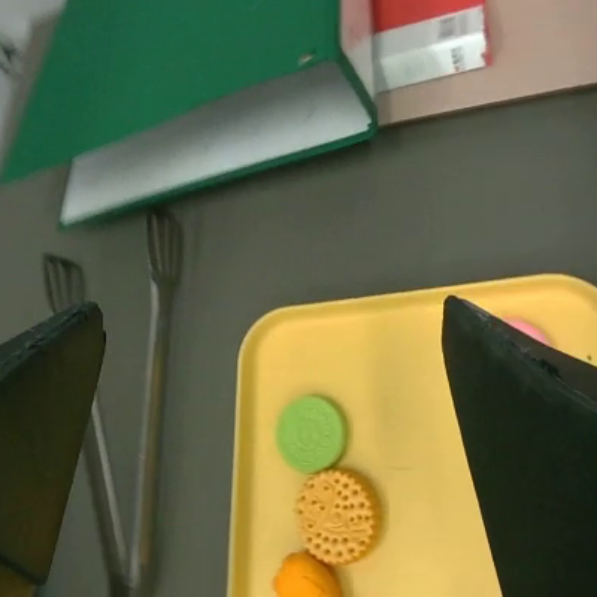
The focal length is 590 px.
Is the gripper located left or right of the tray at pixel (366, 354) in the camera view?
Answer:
Left.
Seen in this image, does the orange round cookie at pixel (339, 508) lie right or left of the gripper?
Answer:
Right.
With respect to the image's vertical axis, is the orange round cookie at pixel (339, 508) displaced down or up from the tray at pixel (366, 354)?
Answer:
Down.
